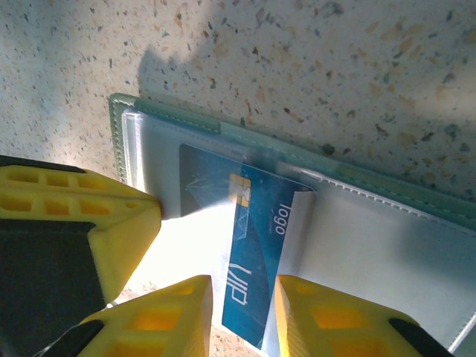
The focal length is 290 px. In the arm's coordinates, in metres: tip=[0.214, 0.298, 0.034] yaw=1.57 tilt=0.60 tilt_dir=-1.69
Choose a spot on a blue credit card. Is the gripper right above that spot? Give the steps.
Blue credit card: pixel (250, 253)
Where the gripper would land: (268, 263)
Error right in the picture: about -0.007 m
Error up in the picture: about 0.001 m
Picture right, in the arm's axes = (cos(yaw), sin(yaw)) = (cos(1.57), sin(1.57)) = (0.001, 1.000)
Picture up, in the arm's axes = (-sin(yaw), cos(yaw)) = (-1.000, 0.001)
Move = error right * picture right + error up * picture up = -0.007 * (0.001, 1.000) + 0.001 * (-1.000, 0.001) = (-0.001, -0.007) m
New position = tip + move = (0.214, 0.298) + (-0.001, -0.007) = (0.213, 0.291) m
Length of the move = sqrt((-0.001)^2 + (-0.007)^2) = 0.007 m
Lined up (within 0.02 m)? 0.007 < 0.02, so yes
